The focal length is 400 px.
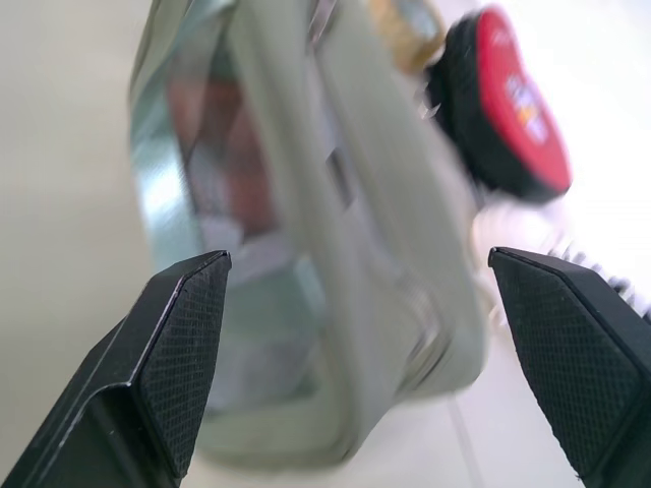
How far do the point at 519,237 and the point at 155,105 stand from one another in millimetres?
347

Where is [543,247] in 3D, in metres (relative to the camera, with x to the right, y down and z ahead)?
(0.211, 0.004, 0.378)

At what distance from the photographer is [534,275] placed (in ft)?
0.275

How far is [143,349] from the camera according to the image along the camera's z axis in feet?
0.198

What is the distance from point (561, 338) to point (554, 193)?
454 millimetres

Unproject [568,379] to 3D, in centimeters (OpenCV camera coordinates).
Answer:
(4.4, 2.4, 7.1)

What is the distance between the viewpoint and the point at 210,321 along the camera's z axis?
0.086m

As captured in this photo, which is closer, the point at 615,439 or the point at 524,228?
the point at 615,439

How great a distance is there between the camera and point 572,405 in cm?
7.0

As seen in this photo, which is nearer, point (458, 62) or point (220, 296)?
point (220, 296)

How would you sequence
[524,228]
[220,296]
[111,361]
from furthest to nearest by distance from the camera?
[524,228] > [220,296] > [111,361]

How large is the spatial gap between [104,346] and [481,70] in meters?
0.470

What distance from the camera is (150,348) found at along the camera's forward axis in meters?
0.061

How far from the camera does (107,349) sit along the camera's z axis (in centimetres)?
6.2

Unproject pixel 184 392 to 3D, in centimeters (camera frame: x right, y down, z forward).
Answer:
(-2.4, 2.7, 7.1)

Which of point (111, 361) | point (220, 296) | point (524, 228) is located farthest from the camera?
point (524, 228)

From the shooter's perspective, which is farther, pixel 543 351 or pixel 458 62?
pixel 458 62

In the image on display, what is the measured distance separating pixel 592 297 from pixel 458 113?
406 millimetres

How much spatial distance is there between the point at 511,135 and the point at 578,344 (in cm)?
39.9

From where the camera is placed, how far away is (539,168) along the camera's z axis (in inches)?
16.81

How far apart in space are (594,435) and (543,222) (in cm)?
37.9

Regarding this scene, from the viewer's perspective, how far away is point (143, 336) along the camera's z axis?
0.063m

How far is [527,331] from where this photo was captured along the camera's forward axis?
86 millimetres
